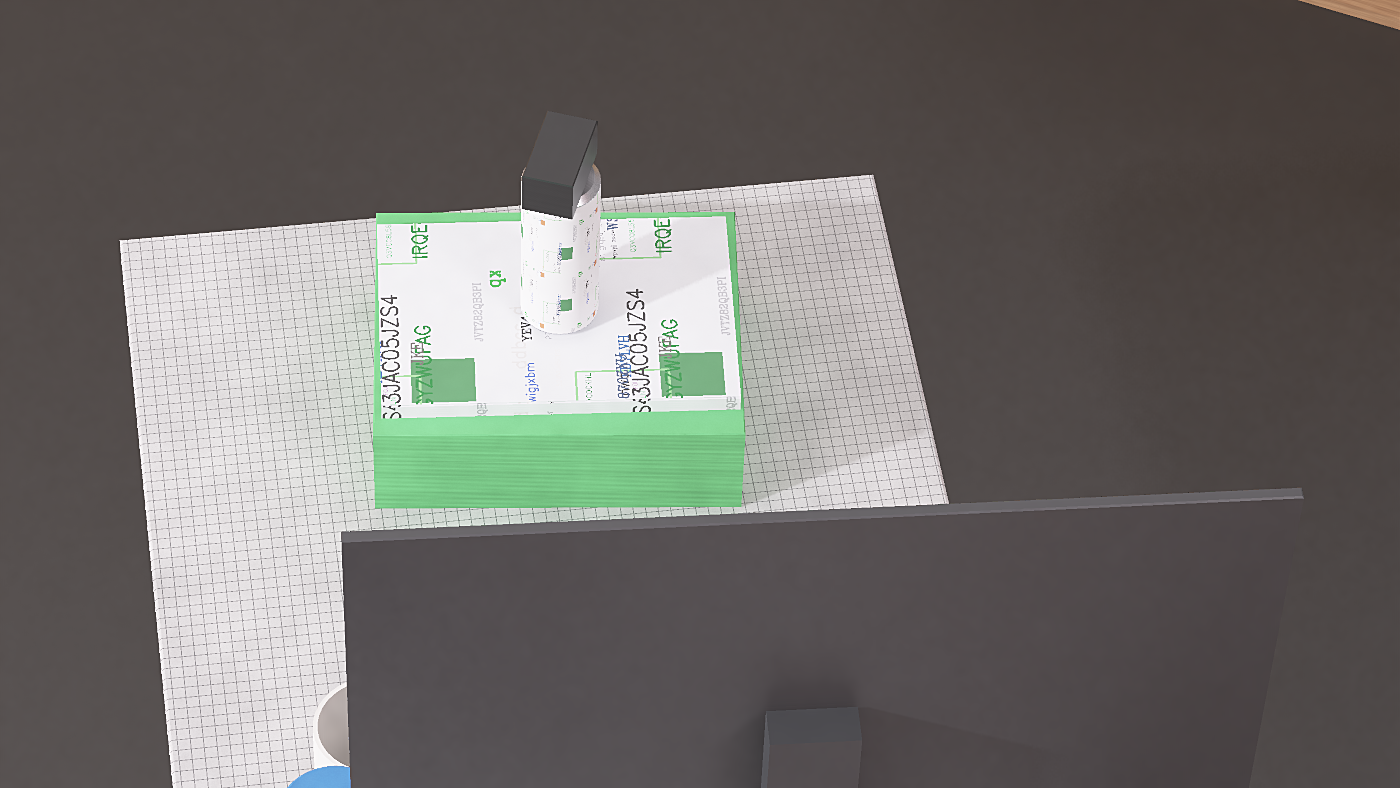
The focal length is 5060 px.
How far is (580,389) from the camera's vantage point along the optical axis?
11.213 ft

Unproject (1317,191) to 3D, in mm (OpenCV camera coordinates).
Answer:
(570, -187, 4666)

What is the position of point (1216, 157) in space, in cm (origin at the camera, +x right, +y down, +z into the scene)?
(47.9, -21.9, 469.0)

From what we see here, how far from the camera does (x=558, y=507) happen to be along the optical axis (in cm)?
346.6

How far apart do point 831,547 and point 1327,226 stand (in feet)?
5.99

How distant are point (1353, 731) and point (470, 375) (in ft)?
3.73

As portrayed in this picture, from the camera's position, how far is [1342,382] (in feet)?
14.81

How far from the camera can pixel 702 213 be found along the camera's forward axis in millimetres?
3543

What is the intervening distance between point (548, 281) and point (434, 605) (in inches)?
21.10

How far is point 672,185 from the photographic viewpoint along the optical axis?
464.6cm

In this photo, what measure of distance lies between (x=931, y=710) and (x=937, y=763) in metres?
0.05

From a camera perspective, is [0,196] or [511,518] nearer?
[511,518]

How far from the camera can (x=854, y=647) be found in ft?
9.75

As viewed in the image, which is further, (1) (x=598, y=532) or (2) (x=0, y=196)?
(2) (x=0, y=196)

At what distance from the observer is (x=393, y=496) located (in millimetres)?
3452

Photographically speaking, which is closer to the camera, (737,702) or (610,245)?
(737,702)

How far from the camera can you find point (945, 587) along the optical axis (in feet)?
9.63

